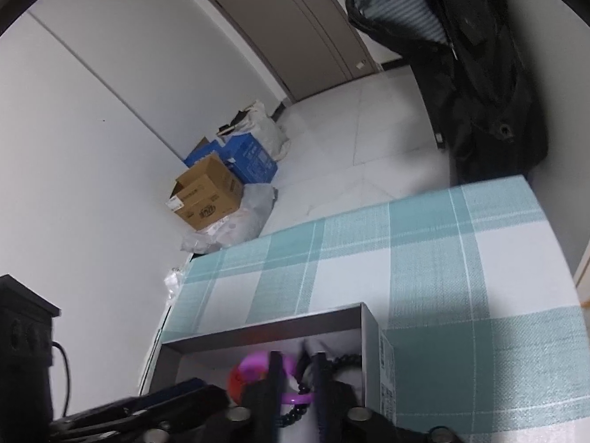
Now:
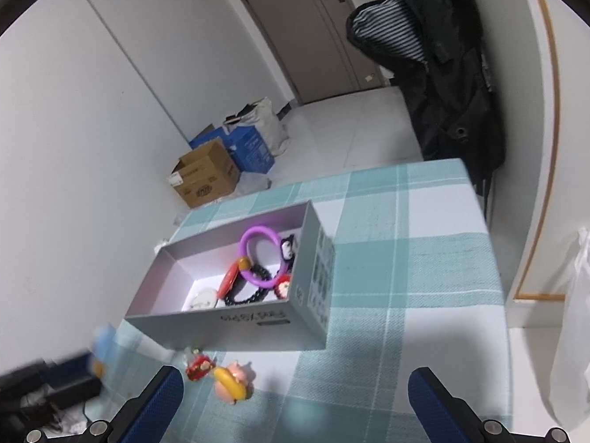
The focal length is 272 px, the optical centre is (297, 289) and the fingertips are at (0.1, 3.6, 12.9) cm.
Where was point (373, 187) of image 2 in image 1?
[425, 228]
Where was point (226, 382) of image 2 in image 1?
out of view
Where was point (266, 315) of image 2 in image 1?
out of view
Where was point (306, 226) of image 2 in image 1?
[366, 346]
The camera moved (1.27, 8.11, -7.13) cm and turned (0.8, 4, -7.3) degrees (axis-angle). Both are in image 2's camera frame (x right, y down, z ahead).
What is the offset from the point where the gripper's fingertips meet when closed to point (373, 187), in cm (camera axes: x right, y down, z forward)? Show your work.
Same point in image 1: (425, 228)
Lens distortion: too large to triangulate
Depth by eye ≈ 28.7 cm
Right of the camera ≈ 8.7 cm
Down from the camera ≈ -11.7 cm
Offset = (right, down, depth) − fingertips = (8.7, -11.7, 28.7) − (0.1, 3.6, 12.9) = (8.6, -15.3, 15.8) cm
Between the fingers? no
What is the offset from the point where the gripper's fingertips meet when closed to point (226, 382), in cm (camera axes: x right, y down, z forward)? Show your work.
Same point in image 1: out of view, so can't triangulate
Depth by eye ≈ 18.1 cm
Right of the camera ≈ -5.0 cm
Down from the camera ≈ 6.6 cm
Offset = (right, down, depth) − fingertips = (-5.0, 6.6, 18.1) − (0.1, 3.6, 12.9) = (-5.1, 3.0, 5.2) cm
Between the fingers? no
